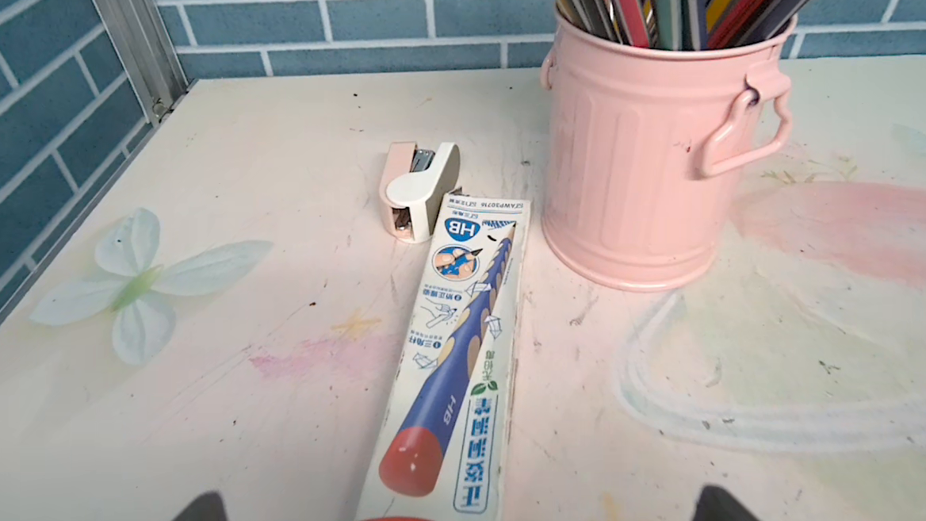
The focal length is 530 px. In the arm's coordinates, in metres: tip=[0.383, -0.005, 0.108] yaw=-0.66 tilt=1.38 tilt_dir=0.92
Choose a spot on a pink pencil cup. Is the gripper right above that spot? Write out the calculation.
Pink pencil cup: pixel (653, 116)
Going straight down, the gripper lands: below the picture
Gap right in the picture ≈ 0.072 m
Gap up in the picture ≈ 0.128 m
Picture right, in the arm's axes = (cos(yaw), sin(yaw)) = (cos(-0.66), sin(-0.66)) = (0.790, -0.613)
Picture up, in the arm's axes = (-sin(yaw), cos(yaw)) = (0.613, 0.790)
Move = gap right × picture right + gap up × picture up = 0.072 × (0.790, -0.613) + 0.128 × (0.613, 0.790) = (0.135, 0.057) m
New position = tip + move = (0.383, -0.005) + (0.135, 0.057) = (0.518, 0.052) m
Length of the move = √(0.135² + 0.057²) = 0.147 m
Lined up (within 0.02 m)? 0.147 ≥ 0.02, so no
